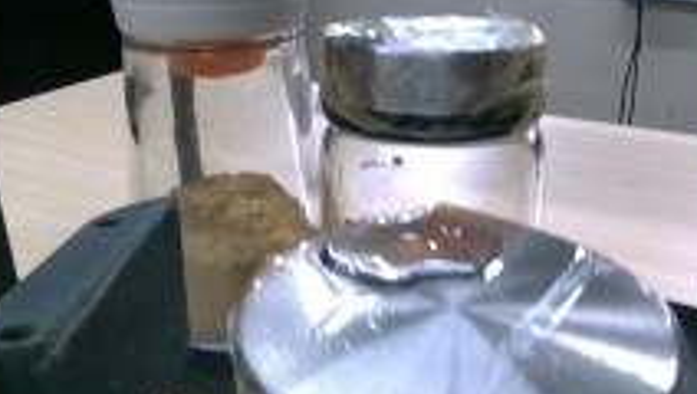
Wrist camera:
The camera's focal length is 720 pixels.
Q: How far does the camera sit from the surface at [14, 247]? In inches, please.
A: About 15.8 in from the camera.
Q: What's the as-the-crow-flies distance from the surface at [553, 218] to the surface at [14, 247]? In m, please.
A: About 0.312 m apart.
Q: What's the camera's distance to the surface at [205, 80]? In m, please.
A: Depth: 0.238 m.
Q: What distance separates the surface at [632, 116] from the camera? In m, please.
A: Close to 1.605 m.
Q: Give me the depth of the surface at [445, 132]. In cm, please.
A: 19.4 cm, roughly.
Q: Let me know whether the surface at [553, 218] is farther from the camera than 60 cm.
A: No
